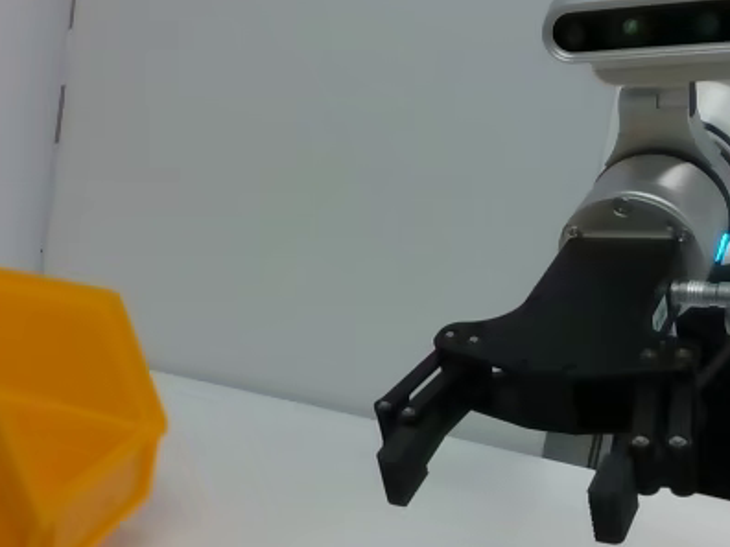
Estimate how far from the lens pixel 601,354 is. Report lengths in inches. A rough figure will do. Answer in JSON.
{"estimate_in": 16}
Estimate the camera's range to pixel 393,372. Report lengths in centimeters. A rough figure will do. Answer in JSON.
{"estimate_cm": 83}
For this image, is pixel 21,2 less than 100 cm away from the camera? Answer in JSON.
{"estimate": true}
